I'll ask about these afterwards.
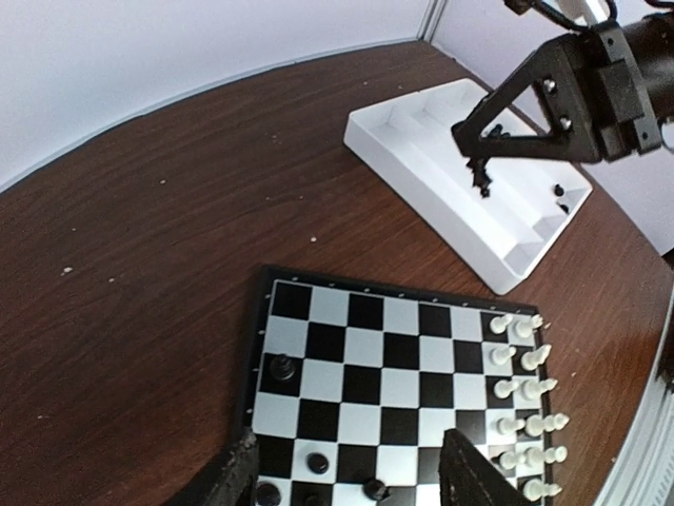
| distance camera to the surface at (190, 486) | 0.061 m |
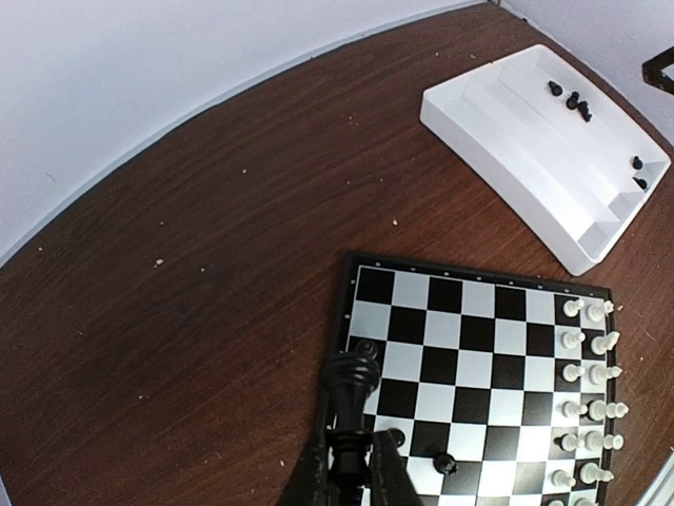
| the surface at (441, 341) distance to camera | 0.292 m |
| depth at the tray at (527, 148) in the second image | 0.389 m |
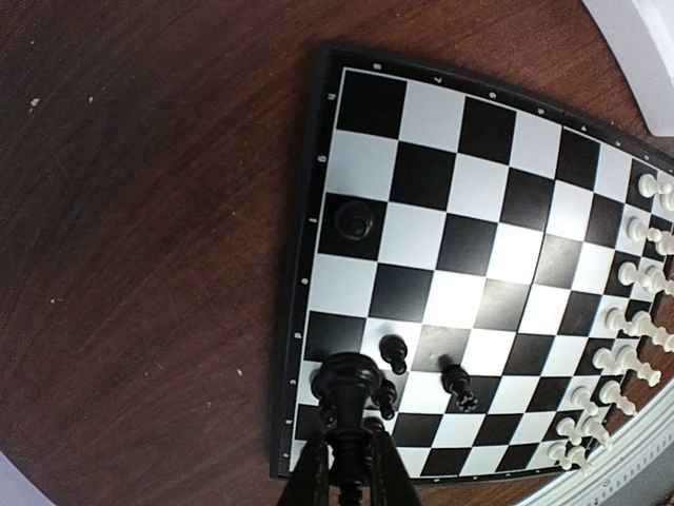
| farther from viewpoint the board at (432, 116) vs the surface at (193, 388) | the surface at (193, 388) |
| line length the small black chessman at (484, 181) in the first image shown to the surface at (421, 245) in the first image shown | 0.182 m |
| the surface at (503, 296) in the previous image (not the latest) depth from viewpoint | 0.305 m |
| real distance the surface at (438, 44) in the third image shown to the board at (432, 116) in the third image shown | 0.050 m |
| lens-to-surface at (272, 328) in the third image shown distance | 0.209 m |
